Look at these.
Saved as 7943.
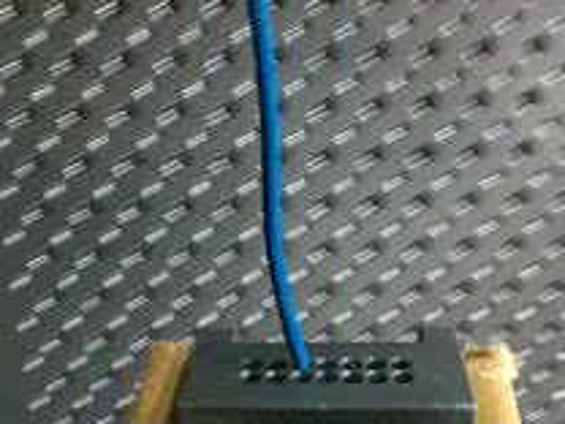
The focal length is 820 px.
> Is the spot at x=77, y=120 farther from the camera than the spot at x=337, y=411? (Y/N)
Y
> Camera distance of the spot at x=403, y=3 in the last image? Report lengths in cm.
Around 31.2 cm
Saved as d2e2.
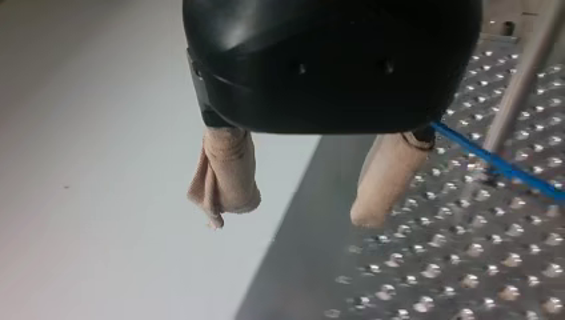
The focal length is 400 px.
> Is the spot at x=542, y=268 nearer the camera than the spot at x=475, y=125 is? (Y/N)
Y
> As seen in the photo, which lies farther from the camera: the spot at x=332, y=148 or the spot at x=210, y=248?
The spot at x=332, y=148
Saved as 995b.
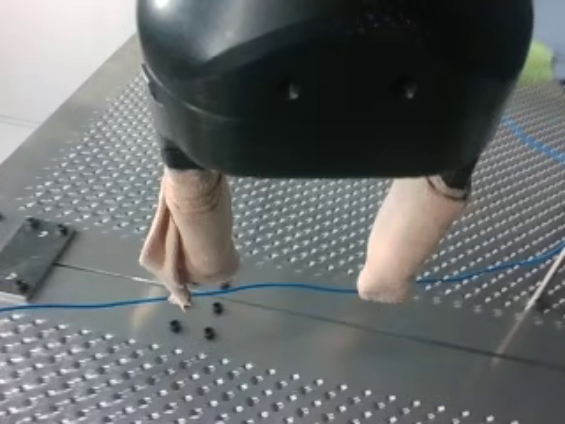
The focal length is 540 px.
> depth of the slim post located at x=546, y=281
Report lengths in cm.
Around 52.8 cm
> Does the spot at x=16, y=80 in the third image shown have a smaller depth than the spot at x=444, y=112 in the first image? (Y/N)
N
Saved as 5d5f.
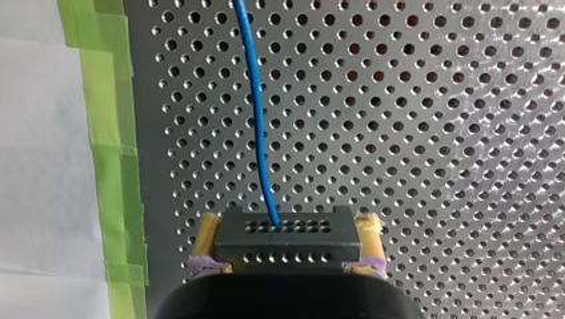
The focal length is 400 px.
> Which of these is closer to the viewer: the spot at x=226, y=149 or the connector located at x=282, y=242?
The connector located at x=282, y=242
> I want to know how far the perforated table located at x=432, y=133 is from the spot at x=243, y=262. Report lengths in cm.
Around 25.6 cm
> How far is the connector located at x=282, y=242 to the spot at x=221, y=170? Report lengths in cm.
Around 24.7 cm
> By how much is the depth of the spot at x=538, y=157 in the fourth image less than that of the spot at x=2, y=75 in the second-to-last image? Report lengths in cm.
140.4 cm
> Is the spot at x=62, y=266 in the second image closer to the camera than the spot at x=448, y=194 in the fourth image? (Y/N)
Y
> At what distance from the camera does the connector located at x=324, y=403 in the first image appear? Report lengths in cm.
Around 11.2 cm
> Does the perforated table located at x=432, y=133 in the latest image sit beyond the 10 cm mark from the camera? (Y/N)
Y
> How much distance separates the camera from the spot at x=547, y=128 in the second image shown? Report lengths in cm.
Around 28.4 cm
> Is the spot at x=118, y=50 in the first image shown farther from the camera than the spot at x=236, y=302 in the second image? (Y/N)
Y
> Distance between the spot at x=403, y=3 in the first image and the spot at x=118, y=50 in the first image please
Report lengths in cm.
Around 11.1 cm
